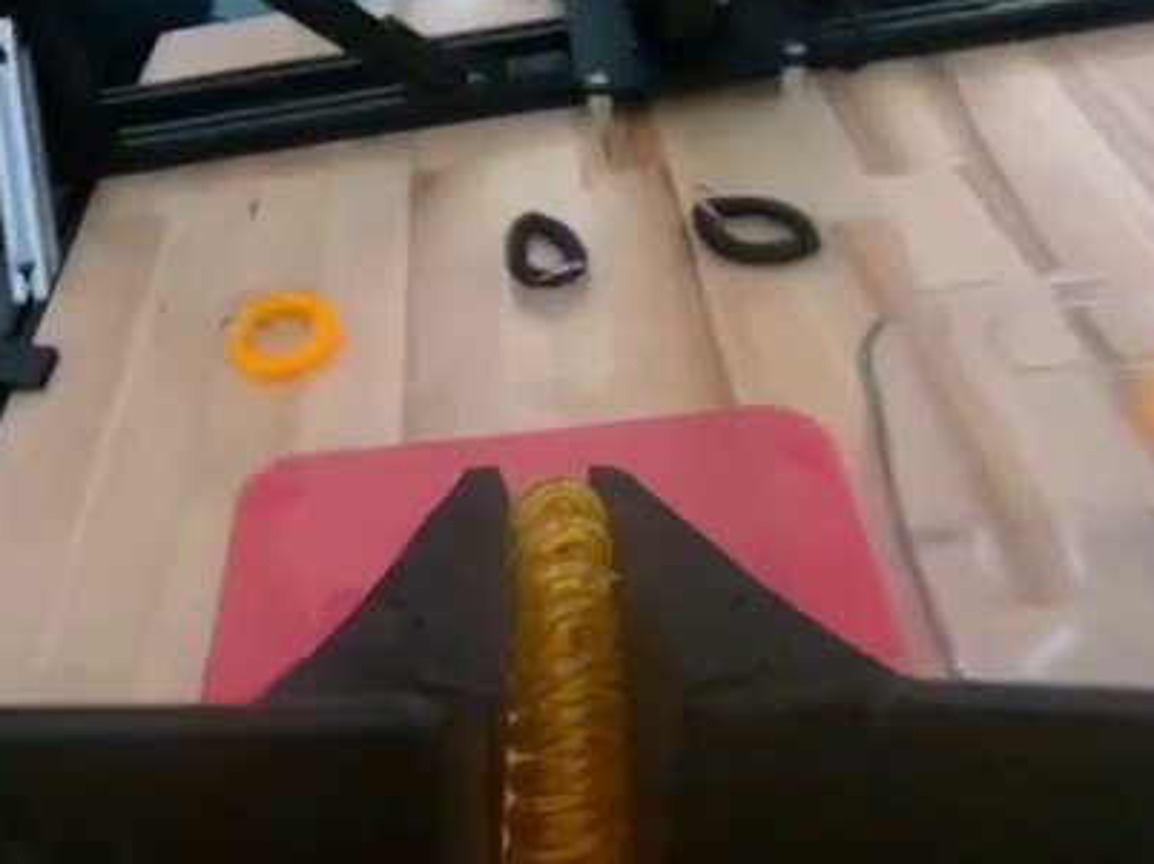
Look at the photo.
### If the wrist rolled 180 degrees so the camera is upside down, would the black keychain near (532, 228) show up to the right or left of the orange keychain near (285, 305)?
Left

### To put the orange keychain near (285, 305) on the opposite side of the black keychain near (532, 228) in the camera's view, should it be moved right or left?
Right

